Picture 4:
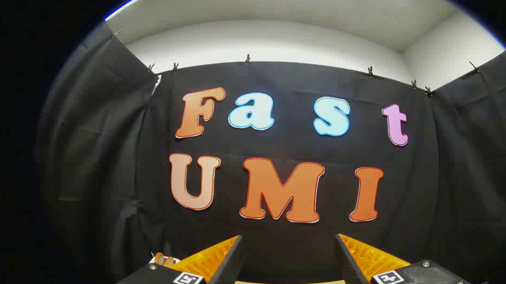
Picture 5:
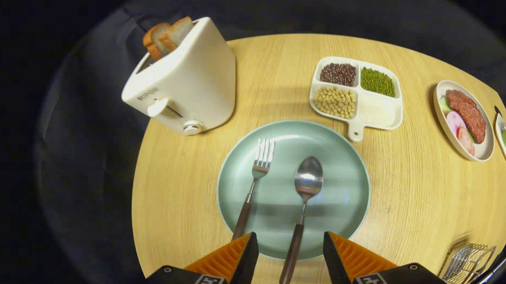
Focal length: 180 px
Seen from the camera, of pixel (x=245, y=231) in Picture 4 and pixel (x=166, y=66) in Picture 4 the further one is pixel (x=166, y=66) in Picture 4.
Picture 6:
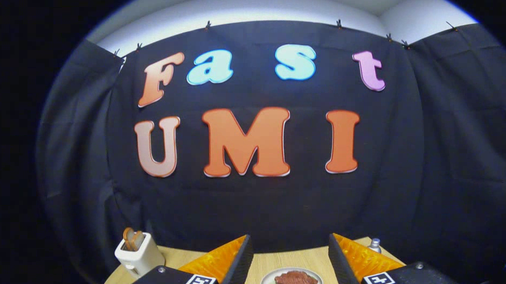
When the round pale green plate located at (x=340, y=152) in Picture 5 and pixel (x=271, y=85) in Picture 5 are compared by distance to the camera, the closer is the round pale green plate located at (x=340, y=152) in Picture 5.
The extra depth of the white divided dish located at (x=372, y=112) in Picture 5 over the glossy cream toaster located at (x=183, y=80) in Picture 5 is 2.1 inches.
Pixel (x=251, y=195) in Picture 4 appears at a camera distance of 29.9 inches.
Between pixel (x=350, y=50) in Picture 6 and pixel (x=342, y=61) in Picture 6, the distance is 4.3 inches.
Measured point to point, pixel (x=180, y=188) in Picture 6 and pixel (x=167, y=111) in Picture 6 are 16.4 inches apart.
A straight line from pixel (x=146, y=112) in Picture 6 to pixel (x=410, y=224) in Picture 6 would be 65.5 inches long.
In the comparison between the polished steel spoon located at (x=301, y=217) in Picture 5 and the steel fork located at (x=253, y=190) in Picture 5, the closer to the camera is the polished steel spoon.
